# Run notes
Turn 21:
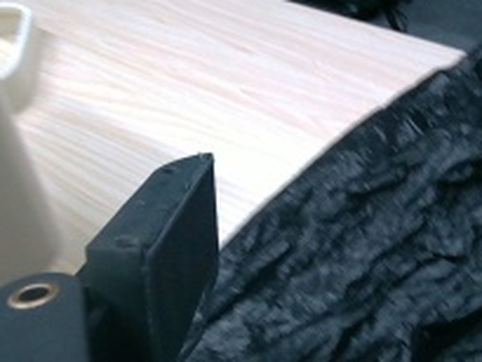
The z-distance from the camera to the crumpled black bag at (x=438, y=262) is 27.6 centimeters.
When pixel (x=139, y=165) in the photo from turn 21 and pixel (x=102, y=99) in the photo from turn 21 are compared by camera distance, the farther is pixel (x=102, y=99) in the photo from turn 21.
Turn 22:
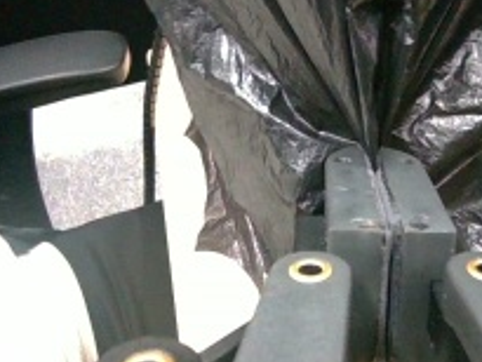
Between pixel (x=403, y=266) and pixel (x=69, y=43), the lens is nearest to pixel (x=403, y=266).
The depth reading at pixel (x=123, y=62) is 48.7 centimeters.
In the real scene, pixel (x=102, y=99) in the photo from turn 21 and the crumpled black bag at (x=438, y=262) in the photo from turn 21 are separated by 31.4 centimeters, point to point.
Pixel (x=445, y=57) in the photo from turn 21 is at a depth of 46.1 centimeters.
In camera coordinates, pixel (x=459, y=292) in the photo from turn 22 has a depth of 6.8 centimeters.
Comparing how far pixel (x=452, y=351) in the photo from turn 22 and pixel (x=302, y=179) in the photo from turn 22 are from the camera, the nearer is pixel (x=452, y=351) in the photo from turn 22.
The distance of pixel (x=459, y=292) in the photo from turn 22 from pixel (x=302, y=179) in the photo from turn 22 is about 5.7 centimeters.
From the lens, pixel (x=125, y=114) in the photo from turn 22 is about 160.9 centimeters away.
